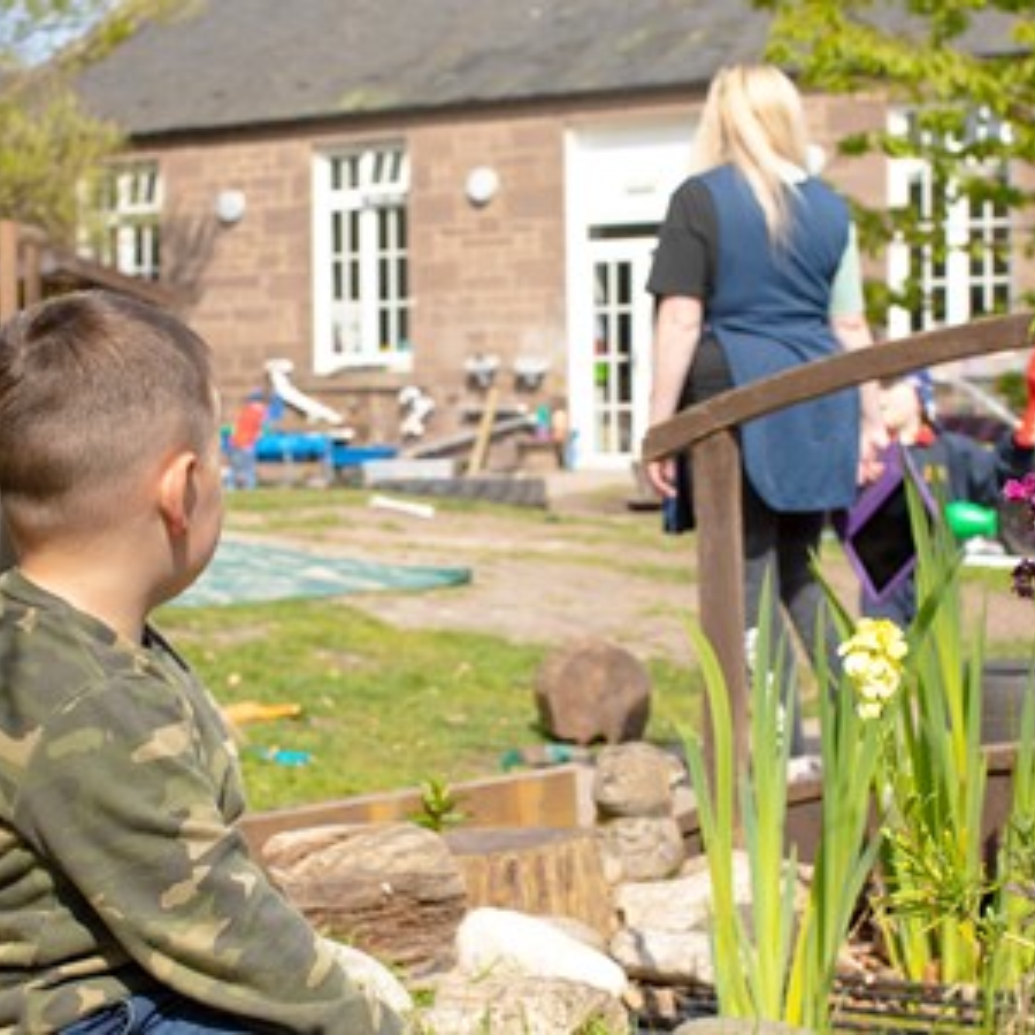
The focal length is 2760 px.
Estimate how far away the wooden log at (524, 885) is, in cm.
543.0
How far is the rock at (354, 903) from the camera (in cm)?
518.0
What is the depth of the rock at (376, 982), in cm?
439.5
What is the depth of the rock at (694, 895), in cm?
537.1
